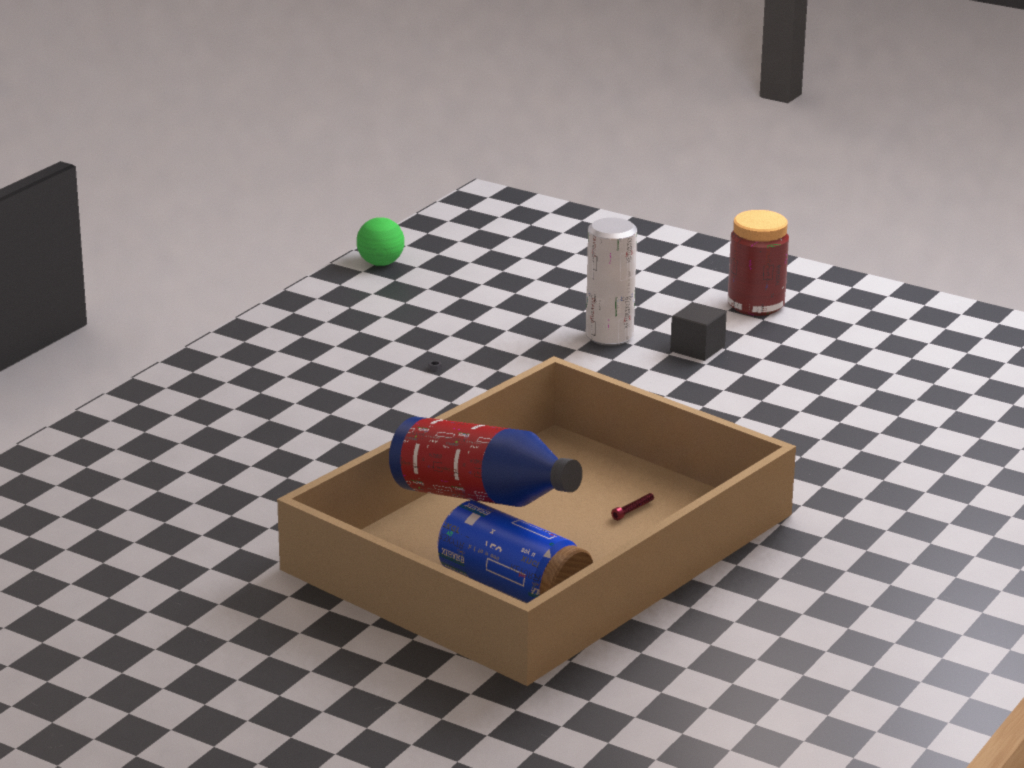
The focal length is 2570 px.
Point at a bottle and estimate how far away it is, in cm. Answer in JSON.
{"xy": [478, 462], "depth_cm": 232.4}
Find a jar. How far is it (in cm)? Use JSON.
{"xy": [507, 551], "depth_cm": 230.4}
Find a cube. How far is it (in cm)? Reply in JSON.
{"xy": [698, 331], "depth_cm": 278.3}
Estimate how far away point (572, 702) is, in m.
2.195
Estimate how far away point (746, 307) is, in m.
2.894
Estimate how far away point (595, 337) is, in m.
2.825
